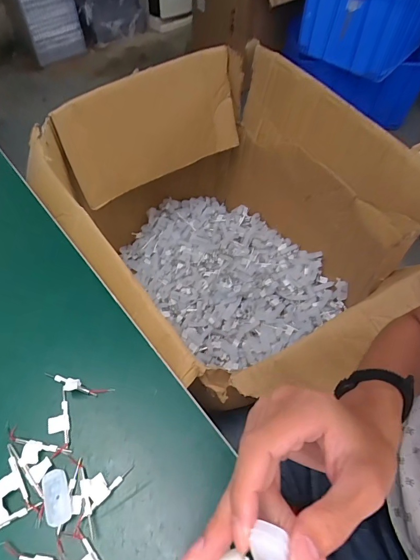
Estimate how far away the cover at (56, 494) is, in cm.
30.4
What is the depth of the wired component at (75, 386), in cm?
35.5
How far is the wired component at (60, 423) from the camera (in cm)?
33.8
